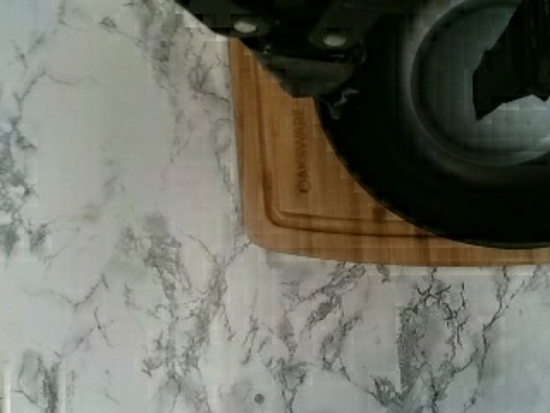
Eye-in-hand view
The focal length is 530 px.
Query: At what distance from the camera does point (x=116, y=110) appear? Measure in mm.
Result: Point (x=116, y=110) sits about 371mm away.
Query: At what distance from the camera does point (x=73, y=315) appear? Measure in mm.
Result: Point (x=73, y=315) sits about 383mm away.
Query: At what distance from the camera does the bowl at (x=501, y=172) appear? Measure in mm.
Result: The bowl at (x=501, y=172) sits about 265mm away.
